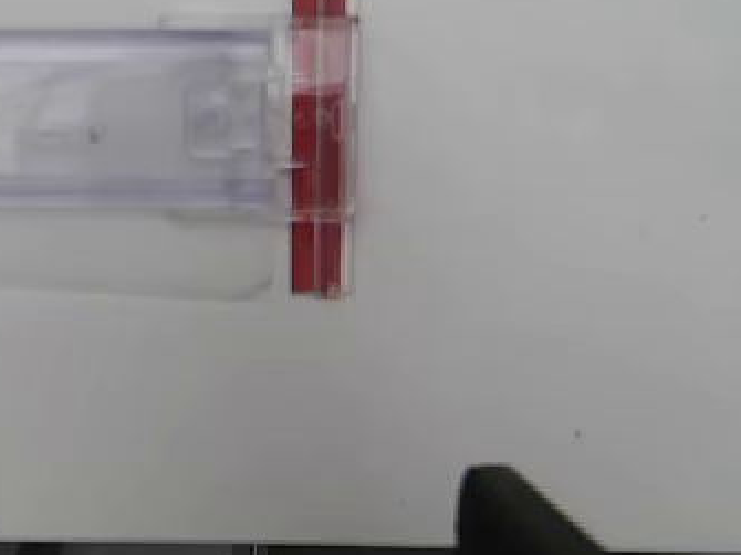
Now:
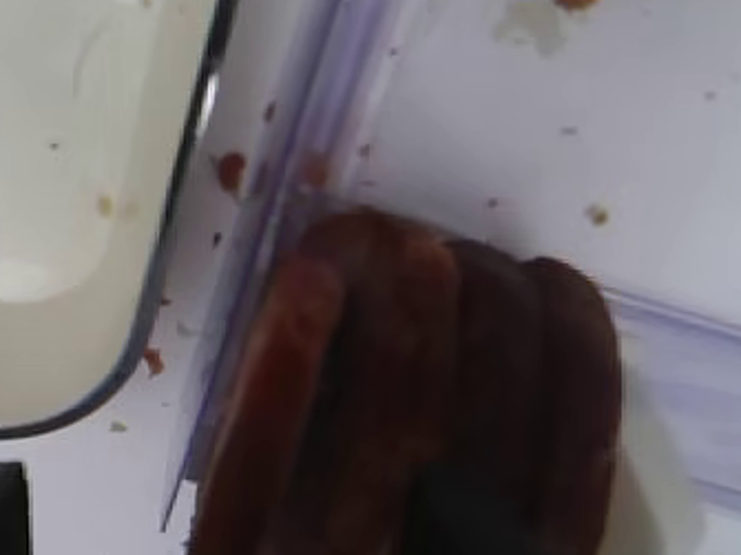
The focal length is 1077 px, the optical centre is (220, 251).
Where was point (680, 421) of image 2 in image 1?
out of view
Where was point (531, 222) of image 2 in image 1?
out of view
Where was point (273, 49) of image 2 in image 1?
out of view
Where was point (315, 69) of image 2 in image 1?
out of view
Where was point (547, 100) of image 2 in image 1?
out of view
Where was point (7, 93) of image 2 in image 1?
out of view
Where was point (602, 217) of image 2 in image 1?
out of view
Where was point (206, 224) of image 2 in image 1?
out of view
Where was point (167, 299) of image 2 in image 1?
out of view
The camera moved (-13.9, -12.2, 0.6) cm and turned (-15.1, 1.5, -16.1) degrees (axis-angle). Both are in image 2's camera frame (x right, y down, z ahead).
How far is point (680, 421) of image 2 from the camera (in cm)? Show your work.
Same point in image 1: out of view, so can't triangulate
Estimated depth: about 18.5 cm
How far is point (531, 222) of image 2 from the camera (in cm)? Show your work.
Same point in image 1: out of view, so can't triangulate
Estimated depth: about 17.0 cm
